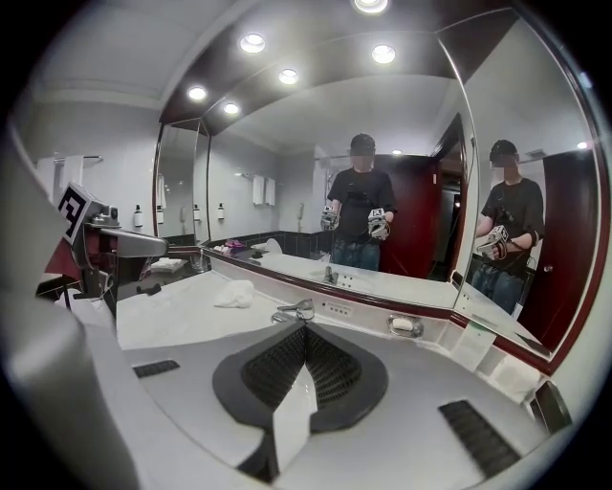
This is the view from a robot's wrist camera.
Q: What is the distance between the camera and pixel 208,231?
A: ~1.30m
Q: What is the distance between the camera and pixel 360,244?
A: ~1.05m
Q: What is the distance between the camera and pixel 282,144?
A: ~1.77m
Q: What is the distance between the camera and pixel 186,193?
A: ~1.22m
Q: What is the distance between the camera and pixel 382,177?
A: ~0.89m
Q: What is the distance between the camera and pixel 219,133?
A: ~1.12m
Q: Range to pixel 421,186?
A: ~1.22m
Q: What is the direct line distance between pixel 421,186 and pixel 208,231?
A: ~2.24m
